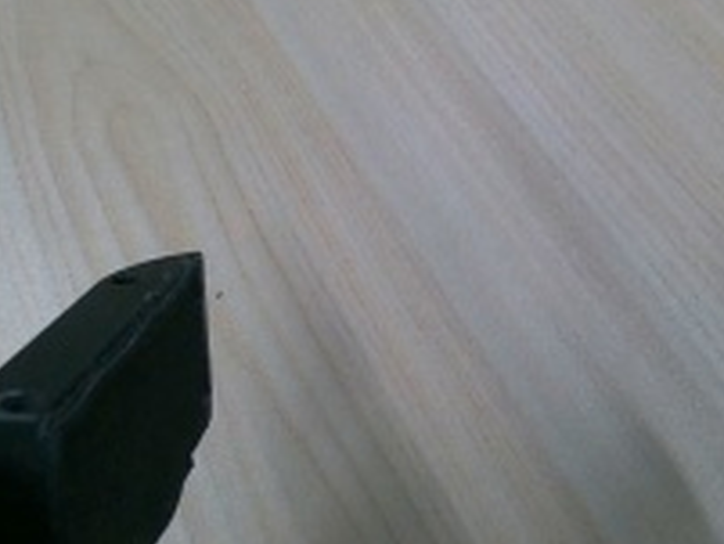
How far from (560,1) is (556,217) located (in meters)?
0.052

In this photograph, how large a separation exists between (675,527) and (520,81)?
8.8 cm

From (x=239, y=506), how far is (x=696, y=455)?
7.4cm

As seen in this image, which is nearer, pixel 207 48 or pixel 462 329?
pixel 462 329

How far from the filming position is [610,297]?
0.135m

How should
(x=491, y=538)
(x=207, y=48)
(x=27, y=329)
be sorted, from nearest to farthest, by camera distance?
(x=491, y=538) → (x=27, y=329) → (x=207, y=48)

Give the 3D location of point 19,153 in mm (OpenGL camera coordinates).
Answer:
(-67, 24, -159)

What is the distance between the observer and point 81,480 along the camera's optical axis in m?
0.069

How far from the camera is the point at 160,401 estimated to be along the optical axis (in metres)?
0.083

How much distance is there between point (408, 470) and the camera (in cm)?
12.7

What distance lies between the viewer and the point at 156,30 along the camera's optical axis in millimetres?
168

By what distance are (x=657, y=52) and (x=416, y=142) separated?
54 millimetres

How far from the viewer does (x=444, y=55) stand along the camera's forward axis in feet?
0.522

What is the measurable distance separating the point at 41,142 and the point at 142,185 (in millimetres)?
24

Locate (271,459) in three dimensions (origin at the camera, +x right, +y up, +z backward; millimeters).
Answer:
(-14, -30, -130)

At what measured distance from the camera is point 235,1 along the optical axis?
0.170 m

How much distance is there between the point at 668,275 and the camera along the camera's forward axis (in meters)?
0.136

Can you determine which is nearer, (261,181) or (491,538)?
(491,538)

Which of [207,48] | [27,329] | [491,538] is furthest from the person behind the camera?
[207,48]

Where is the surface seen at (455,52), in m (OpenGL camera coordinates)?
(0.020, 0.046, -0.159)

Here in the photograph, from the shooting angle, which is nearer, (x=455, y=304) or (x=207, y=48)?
(x=455, y=304)

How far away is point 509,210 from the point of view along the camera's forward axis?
14.4 centimetres

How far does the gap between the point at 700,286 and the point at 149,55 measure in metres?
0.119
